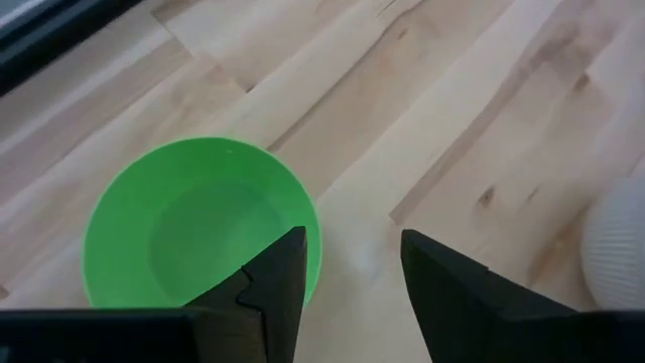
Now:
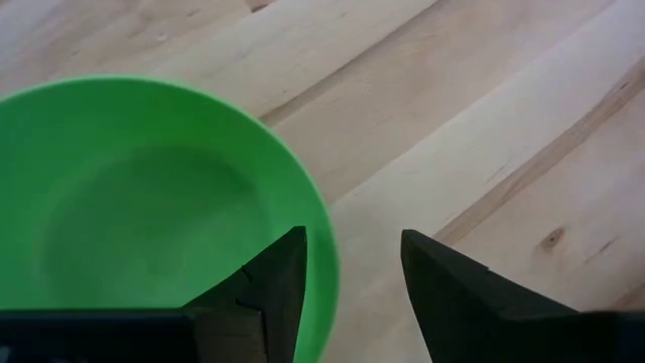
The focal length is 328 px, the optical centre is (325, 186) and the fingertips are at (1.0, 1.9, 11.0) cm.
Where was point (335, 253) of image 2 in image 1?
[319, 231]
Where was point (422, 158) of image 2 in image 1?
[375, 157]
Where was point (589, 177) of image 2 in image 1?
[504, 147]
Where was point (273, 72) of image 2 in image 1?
[267, 121]
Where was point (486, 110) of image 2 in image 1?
[413, 115]
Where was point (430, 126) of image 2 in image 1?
[376, 134]
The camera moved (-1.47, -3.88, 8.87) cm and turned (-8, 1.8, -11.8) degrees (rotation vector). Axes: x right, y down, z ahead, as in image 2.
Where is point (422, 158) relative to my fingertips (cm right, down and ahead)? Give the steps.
Same point in image 1: (375, 157)
Lens distortion: small
Corrected for the turn = (375, 157) rotated by (8, -1.8, 11.8) degrees = (375, 121)
Disparity in x = 375 - 422 = -47 px
Pixels from centre = 375 - 325 = 50 px
Depth = (focal length · move right - pixels from centre · move ahead) / disparity = (328 · (-1.47) - 50 · 8.87) / (-47) = (-482.16 - 443.5) / (-47) = -925.66 / (-47) = 19.7 cm
Right of the camera = (x - centre x) · depth / focal length = (422 - 325) · 19.7 / 328 = 5.8 cm
Down from the camera = (y - centre y) · depth / focal length = (158 - 186) · 19.7 / 328 = -1.7 cm
From the fingertips = (right, down, depth) - fingertips = (5.8, -1.7, 19.7) - (1.0, 1.9, 11.0) = (4.8, -3.6, 8.7) cm
If I closed now, would that point be between the fingertips? no
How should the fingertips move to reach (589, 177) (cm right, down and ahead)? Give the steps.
Same point in image 1: (504, 147)
Lens distortion: small
Corrected for the turn = (504, 147) rotated by (8, -1.8, 11.8) degrees = (503, 138)
Disparity in x = 503 - 589 = -86 px
Pixels from centre = 503 - 325 = 178 px
Depth = (focal length · move right - pixels from centre · move ahead) / disparity = (328 · (-1.47) - 178 · 8.87) / (-86) = (-482.16 - 1578.86) / (-86) = -2061.02 / (-86) = 24.0 cm
Right of the camera ≈ 19.6 cm
Down from the camera ≈ -0.6 cm
From the fingertips = (right, down, depth) - fingertips = (19.6, -0.6, 24.0) - (1.0, 1.9, 11.0) = (18.6, -2.5, 13.0) cm
If I closed now, would that point be between the fingertips? no
